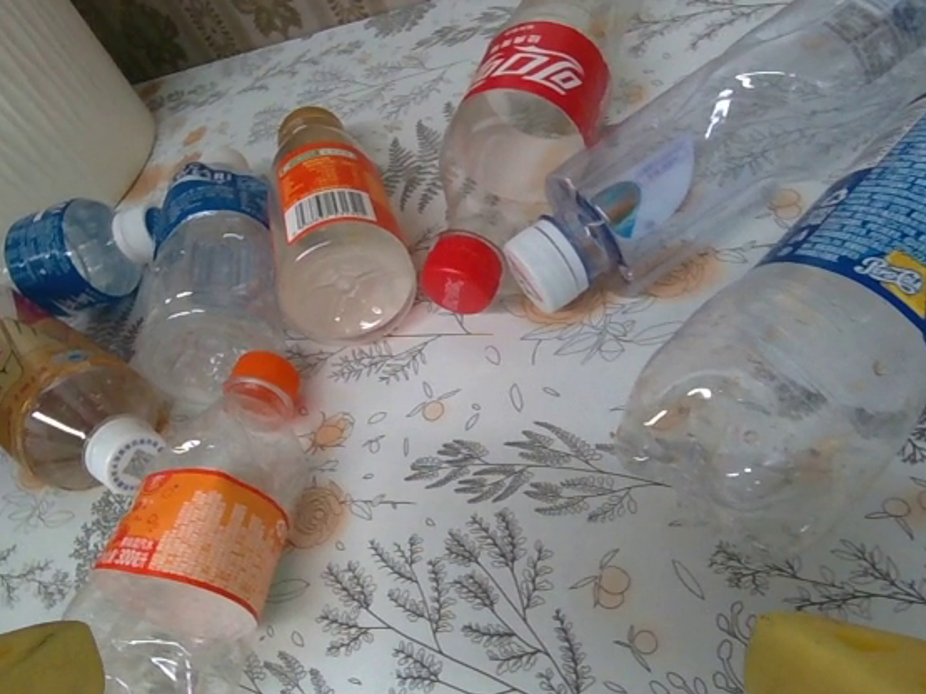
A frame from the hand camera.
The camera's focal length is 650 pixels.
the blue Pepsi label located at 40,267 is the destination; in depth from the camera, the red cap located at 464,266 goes farther
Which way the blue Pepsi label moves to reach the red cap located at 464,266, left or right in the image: right.
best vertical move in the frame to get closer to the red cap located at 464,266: up
